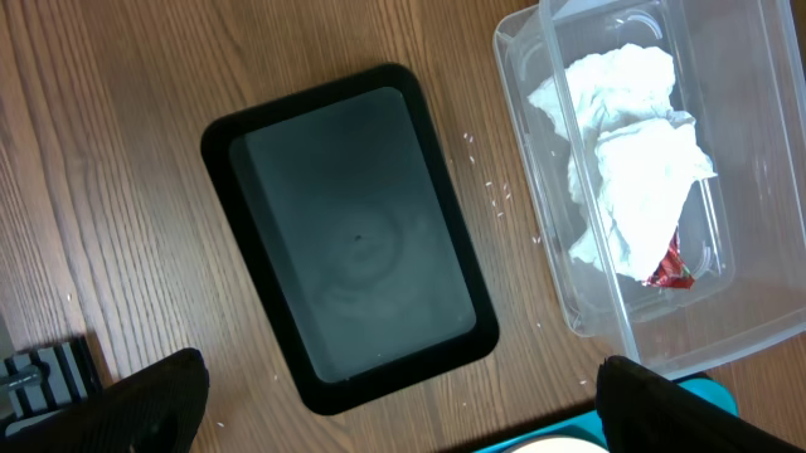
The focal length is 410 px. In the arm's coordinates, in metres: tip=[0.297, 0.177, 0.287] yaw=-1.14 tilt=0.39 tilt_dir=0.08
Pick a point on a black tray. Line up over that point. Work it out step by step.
Black tray: pixel (353, 239)
Where the gripper would land: (358, 234)
Gap right in the image ≈ -0.006 m
Gap up in the image ≈ -0.005 m
Image right, in the arm's axes = (cos(yaw), sin(yaw)) = (cos(-1.14), sin(-1.14)) = (0.418, -0.909)
Image up, in the arm's axes = (-sin(yaw), cos(yaw)) = (0.909, 0.418)
Move = gap right · image right + gap up · image up = -0.006 · (0.418, -0.909) + (-0.005) · (0.909, 0.418) = (-0.007, 0.003) m
New position = tip + move = (0.297, 0.177) + (-0.007, 0.003) = (0.290, 0.180) m
Distance to move = √((-0.007)² + 0.003²) = 0.008 m
Lined up to begin with (within 0.02 m)? 0.008 < 0.02, so yes
